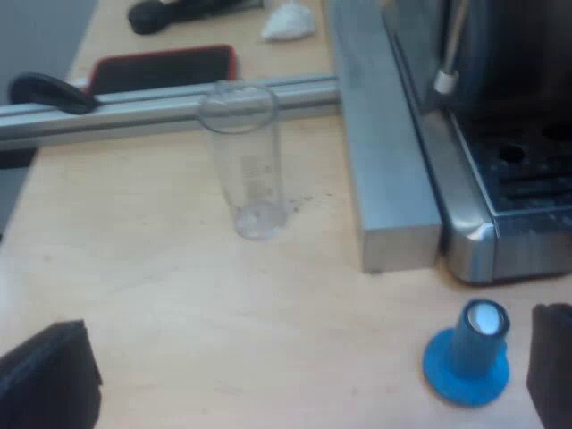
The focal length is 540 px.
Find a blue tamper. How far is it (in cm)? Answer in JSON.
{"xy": [466, 364], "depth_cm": 30.3}
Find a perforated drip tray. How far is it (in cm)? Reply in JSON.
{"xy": [519, 155], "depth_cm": 37.8}
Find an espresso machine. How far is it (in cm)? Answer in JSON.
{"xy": [485, 64], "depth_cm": 39.1}
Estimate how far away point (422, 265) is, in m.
0.39
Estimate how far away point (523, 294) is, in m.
0.37
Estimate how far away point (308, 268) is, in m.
0.40
